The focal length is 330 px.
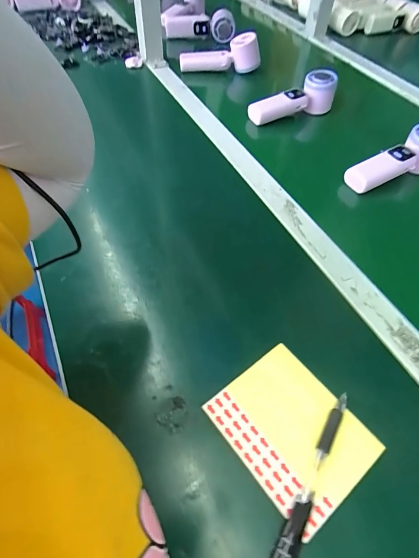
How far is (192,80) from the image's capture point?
0.736 m

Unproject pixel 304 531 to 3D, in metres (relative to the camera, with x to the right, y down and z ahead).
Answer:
(0.069, 0.184, 0.240)

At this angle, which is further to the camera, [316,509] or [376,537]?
[376,537]

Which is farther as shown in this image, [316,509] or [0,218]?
[316,509]

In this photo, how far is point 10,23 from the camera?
0.168m

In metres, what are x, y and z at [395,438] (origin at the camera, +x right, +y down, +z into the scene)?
(0.296, 0.254, 0.524)

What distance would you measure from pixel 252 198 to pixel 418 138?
332 millimetres

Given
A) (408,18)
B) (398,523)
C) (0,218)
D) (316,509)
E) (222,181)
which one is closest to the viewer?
(0,218)

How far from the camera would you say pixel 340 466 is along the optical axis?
0.265 meters

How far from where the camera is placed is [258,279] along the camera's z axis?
92.2cm

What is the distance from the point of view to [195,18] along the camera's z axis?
30.58 inches

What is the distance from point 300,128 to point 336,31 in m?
0.405

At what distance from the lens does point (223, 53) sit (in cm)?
66.1

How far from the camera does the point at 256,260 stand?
2.891 feet

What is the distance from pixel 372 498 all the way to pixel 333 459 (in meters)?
0.337

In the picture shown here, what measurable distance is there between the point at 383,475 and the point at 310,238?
1.287 ft

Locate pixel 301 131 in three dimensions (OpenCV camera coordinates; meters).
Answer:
(0.186, -0.298, 0.668)

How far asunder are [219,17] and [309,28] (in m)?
0.249

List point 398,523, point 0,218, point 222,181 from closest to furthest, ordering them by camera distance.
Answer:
point 0,218 → point 398,523 → point 222,181

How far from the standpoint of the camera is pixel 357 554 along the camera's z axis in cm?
47.4

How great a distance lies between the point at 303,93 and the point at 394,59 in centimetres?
57.6

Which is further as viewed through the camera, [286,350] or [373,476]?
[373,476]

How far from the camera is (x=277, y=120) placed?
0.597m
